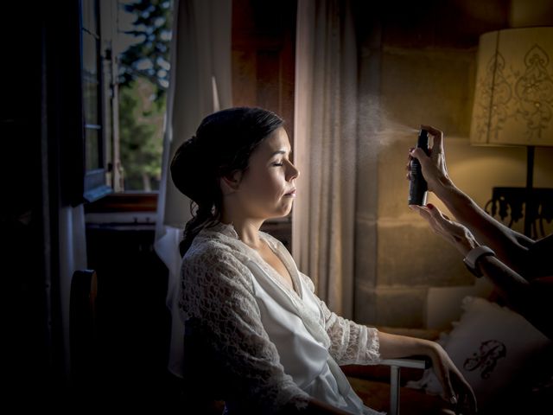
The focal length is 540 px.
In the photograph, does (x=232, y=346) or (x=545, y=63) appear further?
(x=545, y=63)

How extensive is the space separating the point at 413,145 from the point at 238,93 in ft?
3.03

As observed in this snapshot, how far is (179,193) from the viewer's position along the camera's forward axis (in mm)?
2492

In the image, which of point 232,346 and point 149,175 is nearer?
point 232,346

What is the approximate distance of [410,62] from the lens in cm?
244

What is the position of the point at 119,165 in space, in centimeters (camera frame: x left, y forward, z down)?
(101, 349, -27)

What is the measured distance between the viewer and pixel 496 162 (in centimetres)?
258

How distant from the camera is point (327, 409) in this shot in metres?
1.08

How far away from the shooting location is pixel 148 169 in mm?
6598

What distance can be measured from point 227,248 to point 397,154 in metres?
1.43

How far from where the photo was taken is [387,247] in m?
2.54

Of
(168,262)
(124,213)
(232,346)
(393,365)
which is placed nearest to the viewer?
(232,346)

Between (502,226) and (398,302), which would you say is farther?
(398,302)

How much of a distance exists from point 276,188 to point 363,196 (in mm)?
1308

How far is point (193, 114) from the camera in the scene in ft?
8.03

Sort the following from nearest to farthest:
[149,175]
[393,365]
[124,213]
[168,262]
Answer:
[393,365] < [168,262] < [124,213] < [149,175]

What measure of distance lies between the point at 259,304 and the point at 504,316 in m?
1.28

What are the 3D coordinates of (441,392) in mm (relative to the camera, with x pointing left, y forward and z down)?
(-622, 2051, 700)

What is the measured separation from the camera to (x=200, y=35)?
2.41 m

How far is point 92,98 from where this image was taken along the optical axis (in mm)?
2928

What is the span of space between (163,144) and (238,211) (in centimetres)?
121

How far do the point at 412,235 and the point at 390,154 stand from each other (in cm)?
40

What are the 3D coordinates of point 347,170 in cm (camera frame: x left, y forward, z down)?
(-33, 254, -17)
